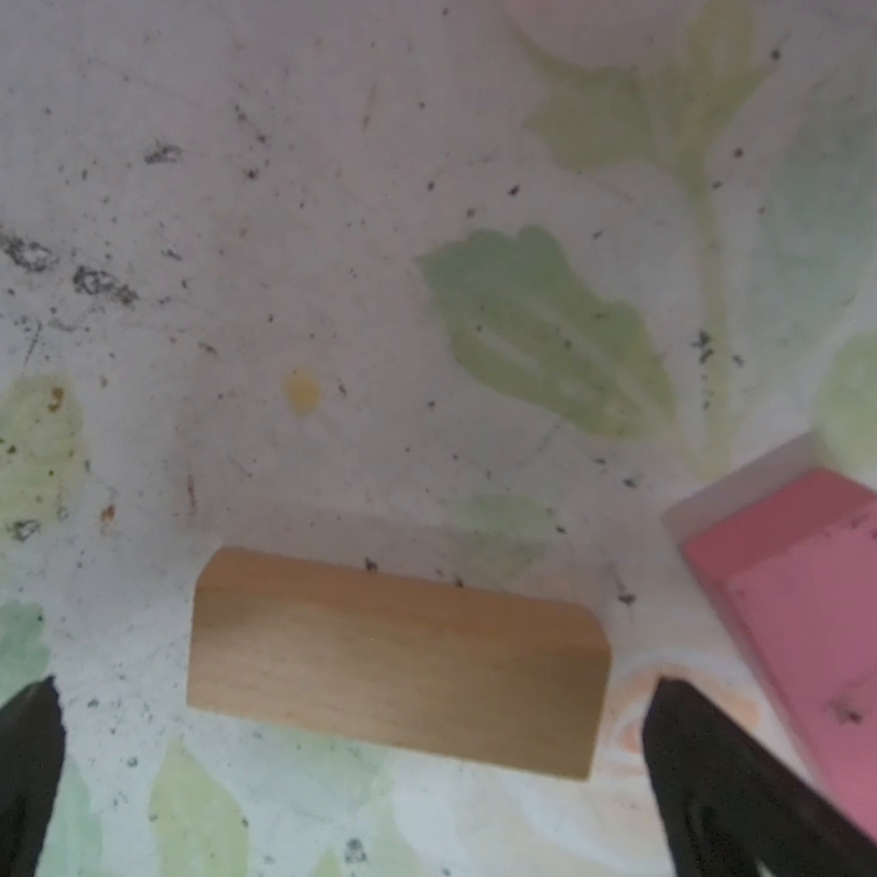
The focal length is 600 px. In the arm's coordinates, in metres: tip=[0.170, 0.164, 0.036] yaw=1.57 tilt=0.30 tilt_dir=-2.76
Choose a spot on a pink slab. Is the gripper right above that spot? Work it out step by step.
Pink slab: at (808, 571)
Going straight down, the gripper lands at: (359, 657)
Gap right in the picture: about 0.074 m
Gap up in the picture: about 0.019 m
Picture right, in the arm's axes = (cos(yaw), sin(yaw)) = (cos(1.57), sin(1.57)) = (0.001, 1.000)
Picture up, in the arm's axes = (-sin(yaw), cos(yaw)) = (-1.000, 0.001)
Move = gap right * picture right + gap up * picture up = 0.074 * (0.001, 1.000) + 0.019 * (-1.000, 0.001) = (-0.019, 0.074) m
Target = tip + move = (0.170, 0.164) + (-0.019, 0.074) = (0.151, 0.238) m
Distance to move = sqrt((-0.019)^2 + 0.074^2) = 0.076 m
Lined up (within 0.02 m)? 0.076 >= 0.02, so no
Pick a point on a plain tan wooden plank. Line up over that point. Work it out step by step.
Plain tan wooden plank: at (452, 671)
Going straight down, the gripper lands at: (359, 657)
Gap right in the picture: about 0.016 m
Gap up in the picture: about -0.002 m
Picture right, in the arm's axes = (cos(yaw), sin(yaw)) = (cos(1.57), sin(1.57)) = (0.001, 1.000)
Picture up, in the arm's axes = (-sin(yaw), cos(yaw)) = (-1.000, 0.001)
Move = gap right * picture right + gap up * picture up = 0.016 * (0.001, 1.000) + (-0.002) * (-1.000, 0.001) = (0.002, 0.016) m
Target = tip + move = (0.170, 0.164) + (0.002, 0.016) = (0.172, 0.180) m
Distance to move = sqrt(0.002^2 + 0.016^2) = 0.016 m
Lined up to begin with (within 0.02 m)? 0.016 < 0.02, so yes
